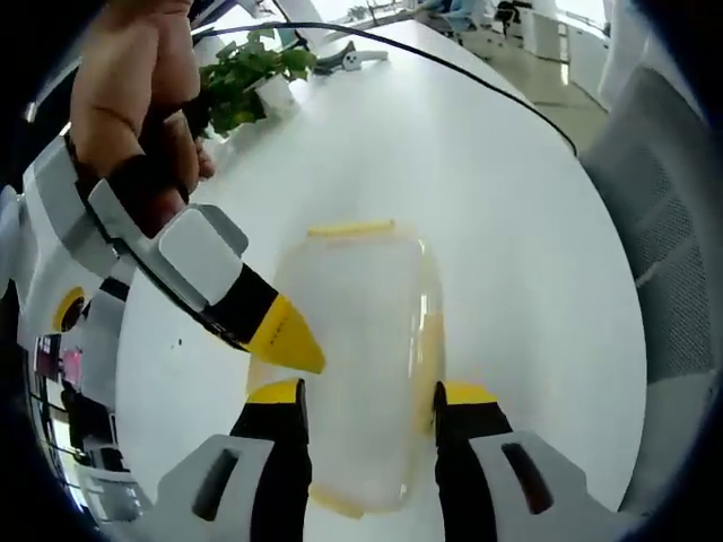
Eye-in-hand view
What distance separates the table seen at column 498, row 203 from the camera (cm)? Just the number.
20.4
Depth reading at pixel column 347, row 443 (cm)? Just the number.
16.6
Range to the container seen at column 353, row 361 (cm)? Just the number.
19.6
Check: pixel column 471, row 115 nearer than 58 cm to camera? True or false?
true
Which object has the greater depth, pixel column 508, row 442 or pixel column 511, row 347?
pixel column 511, row 347
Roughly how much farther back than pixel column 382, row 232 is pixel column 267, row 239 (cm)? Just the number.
6.3
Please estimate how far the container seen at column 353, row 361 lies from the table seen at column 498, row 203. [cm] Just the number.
20.2
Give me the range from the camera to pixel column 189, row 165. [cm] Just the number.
7.9
